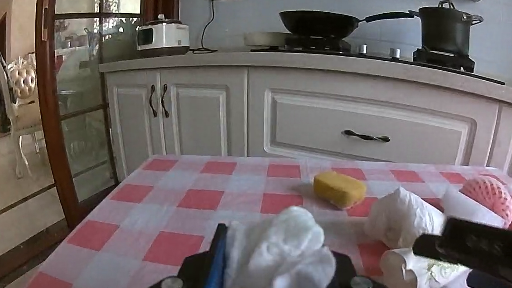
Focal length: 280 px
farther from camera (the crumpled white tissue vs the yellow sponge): the yellow sponge
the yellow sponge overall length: 7.5 centimetres
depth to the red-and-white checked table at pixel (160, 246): 28.7 centimetres
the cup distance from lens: 20.5 centimetres
